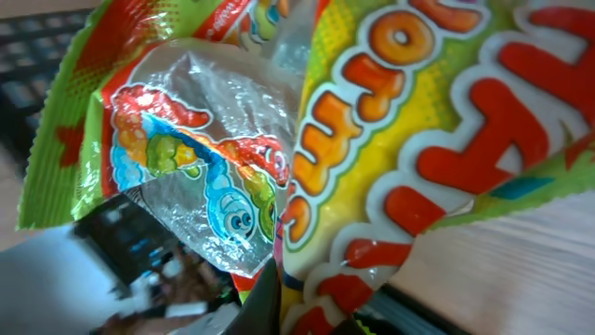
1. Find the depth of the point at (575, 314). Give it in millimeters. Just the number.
240
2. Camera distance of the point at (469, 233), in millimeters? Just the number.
274
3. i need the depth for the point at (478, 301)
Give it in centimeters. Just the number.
30
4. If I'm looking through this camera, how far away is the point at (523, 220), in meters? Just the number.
0.23
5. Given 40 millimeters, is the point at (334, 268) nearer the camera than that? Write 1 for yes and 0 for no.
0
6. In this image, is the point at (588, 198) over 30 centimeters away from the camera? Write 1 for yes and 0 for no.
0
